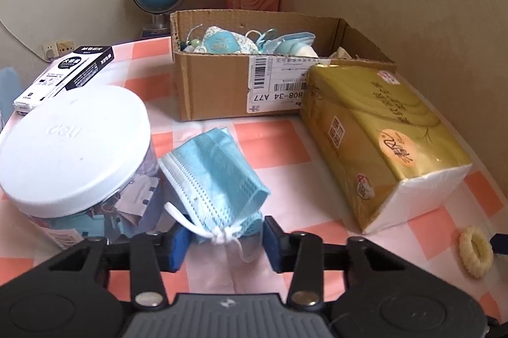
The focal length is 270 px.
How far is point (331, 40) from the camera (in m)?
0.328
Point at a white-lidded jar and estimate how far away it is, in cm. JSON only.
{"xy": [79, 167], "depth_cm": 11.1}
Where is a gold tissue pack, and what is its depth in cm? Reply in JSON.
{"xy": [393, 157], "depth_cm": 13.3}
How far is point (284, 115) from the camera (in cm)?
25.4
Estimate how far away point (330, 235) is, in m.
0.164
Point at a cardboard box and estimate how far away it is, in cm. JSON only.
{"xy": [74, 69], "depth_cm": 28.8}
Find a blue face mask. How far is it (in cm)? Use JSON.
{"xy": [219, 189], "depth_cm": 14.1}
